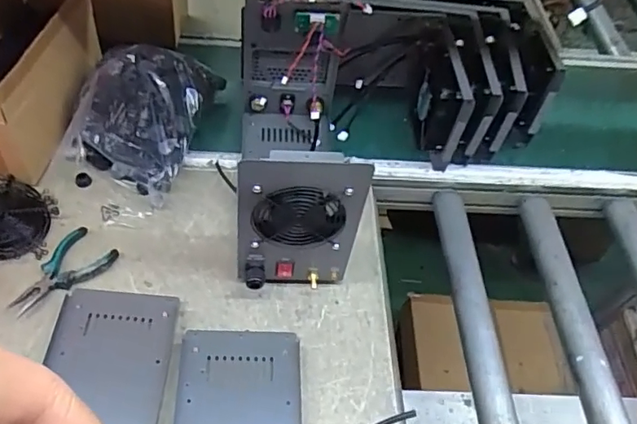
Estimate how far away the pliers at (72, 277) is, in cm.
75.7
